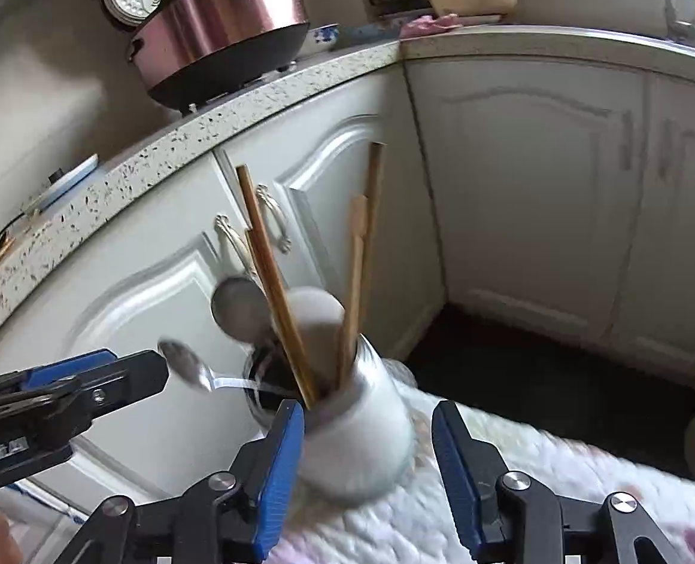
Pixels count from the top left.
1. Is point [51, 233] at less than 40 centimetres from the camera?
Yes
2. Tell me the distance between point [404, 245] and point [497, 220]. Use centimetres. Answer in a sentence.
The real-world distance between point [404, 245] and point [497, 220] is approximately 21 centimetres.
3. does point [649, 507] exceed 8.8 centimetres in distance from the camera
Yes
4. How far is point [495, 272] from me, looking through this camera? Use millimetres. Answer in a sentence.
The range from the camera to point [495, 272] is 855 millimetres.
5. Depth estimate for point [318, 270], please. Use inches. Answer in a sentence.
From the viewpoint of this photo, point [318, 270] is 24 inches away.
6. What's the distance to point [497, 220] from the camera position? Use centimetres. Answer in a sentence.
Looking through the camera, point [497, 220] is about 75 centimetres away.
